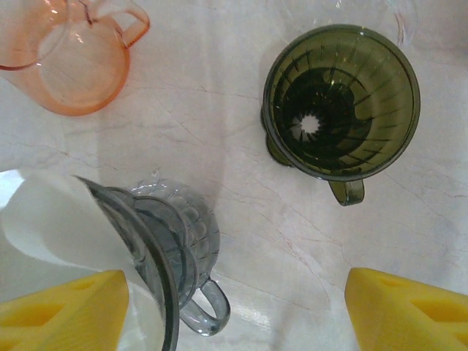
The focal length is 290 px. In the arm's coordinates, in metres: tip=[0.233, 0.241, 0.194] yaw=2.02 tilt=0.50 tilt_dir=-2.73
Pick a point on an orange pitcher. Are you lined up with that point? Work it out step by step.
Orange pitcher: pixel (66, 55)
Going straight down, the gripper lands at: (230, 220)
Gap right in the image ≈ -0.158 m
Gap up in the image ≈ 0.161 m
Image right, in the arm's axes = (cos(yaw), sin(yaw)) = (cos(2.02), sin(2.02)) = (-0.434, 0.901)
Image up, in the arm's axes = (-sin(yaw), cos(yaw)) = (-0.901, -0.434)
Move = gap right × image right + gap up × image up = -0.158 × (-0.434, 0.901) + 0.161 × (-0.901, -0.434) = (-0.076, -0.212) m
Target = tip + move = (0.233, 0.241) + (-0.076, -0.212) = (0.157, 0.029) m
Length of the move = √((-0.076)² + (-0.212)²) = 0.225 m
Lined up (within 0.02 m)? 0.225 ≥ 0.02, so no
